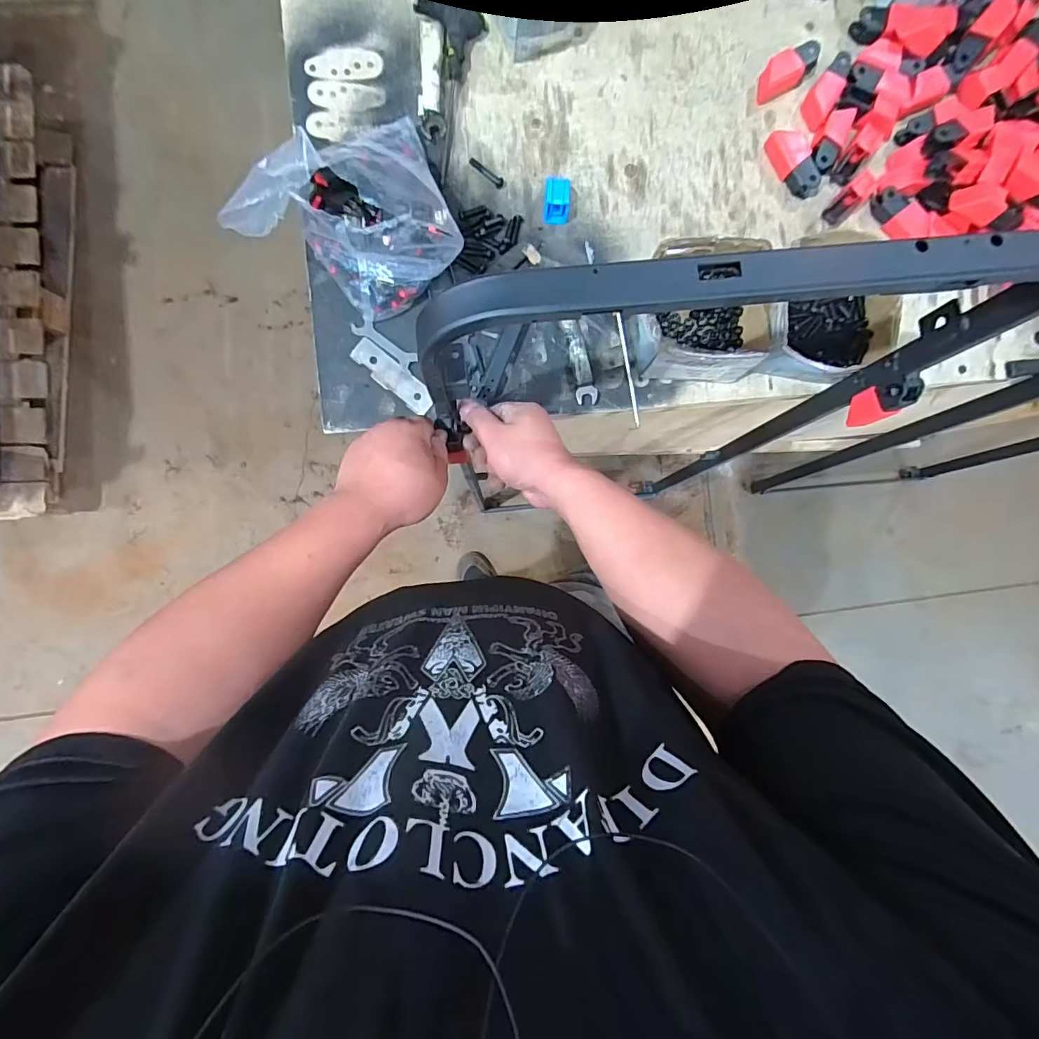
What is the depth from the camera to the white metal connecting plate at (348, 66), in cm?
61.6
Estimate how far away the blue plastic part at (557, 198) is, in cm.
61.6
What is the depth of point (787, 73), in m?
0.624
